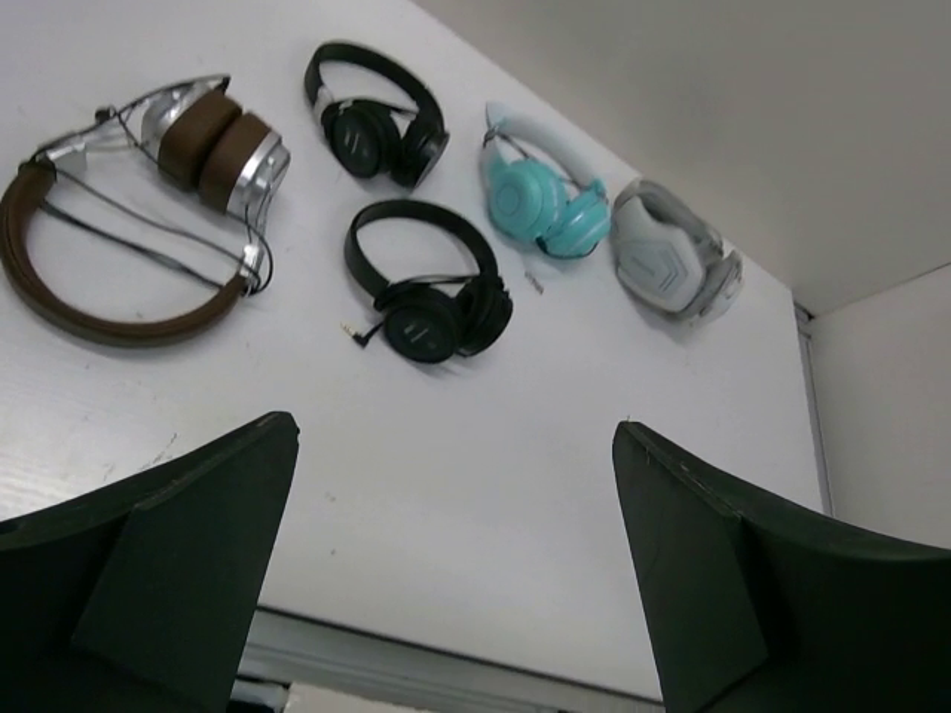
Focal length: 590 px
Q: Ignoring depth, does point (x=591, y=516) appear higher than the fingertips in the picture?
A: No.
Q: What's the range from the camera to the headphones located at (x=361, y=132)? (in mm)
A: Roughly 527mm.
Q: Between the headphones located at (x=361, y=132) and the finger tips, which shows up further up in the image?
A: The headphones located at (x=361, y=132).
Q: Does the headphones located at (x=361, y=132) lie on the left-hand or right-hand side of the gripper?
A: Left.
